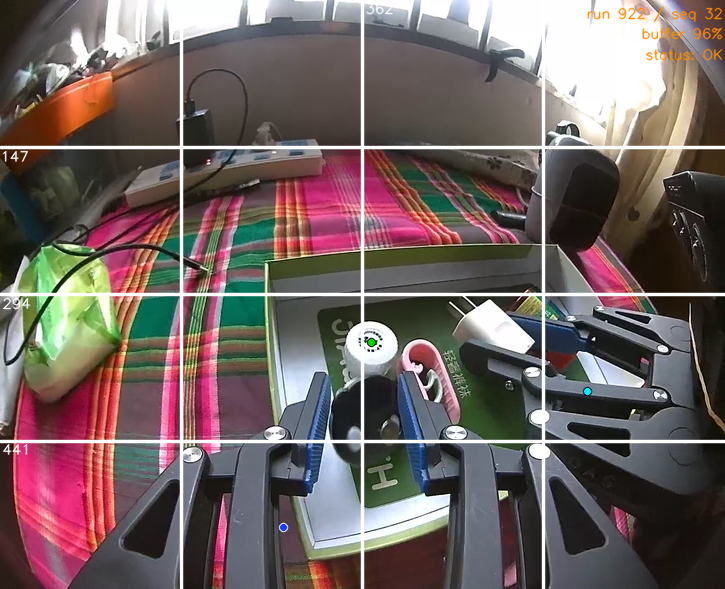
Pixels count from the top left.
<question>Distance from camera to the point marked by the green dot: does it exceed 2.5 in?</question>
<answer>Yep.</answer>
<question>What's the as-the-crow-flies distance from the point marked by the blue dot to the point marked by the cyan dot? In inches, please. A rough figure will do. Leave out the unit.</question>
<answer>6</answer>
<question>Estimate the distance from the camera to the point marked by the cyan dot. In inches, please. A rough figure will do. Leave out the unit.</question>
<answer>3</answer>
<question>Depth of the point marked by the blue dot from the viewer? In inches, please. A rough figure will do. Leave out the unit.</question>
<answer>4</answer>
